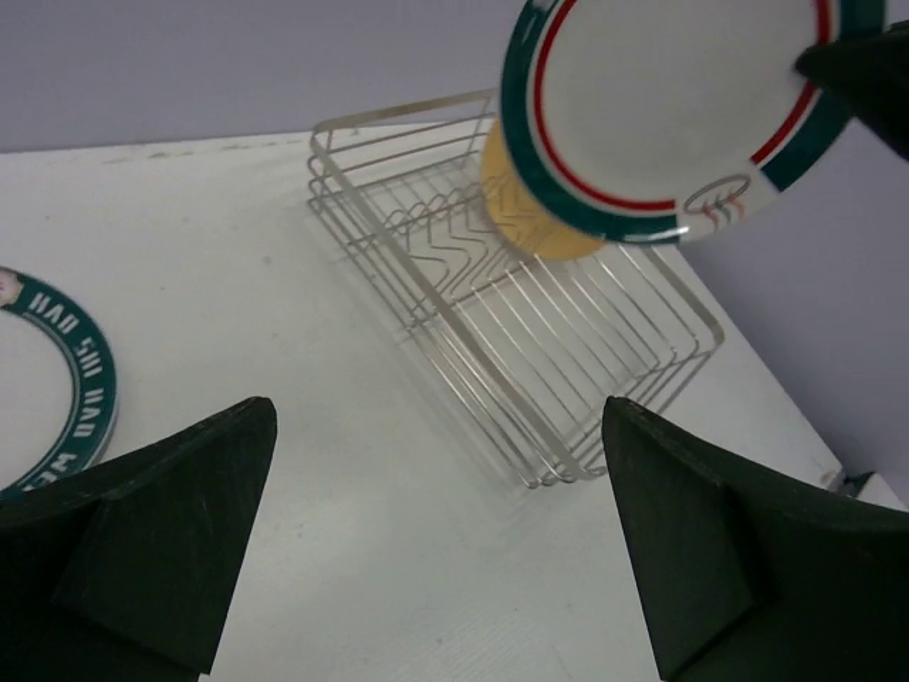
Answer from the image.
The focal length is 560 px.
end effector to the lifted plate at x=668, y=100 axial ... 23.9 centimeters.
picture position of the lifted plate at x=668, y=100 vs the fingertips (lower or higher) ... Higher.
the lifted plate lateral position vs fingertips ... Right: 13.1 centimeters.
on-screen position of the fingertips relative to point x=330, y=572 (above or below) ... Above.
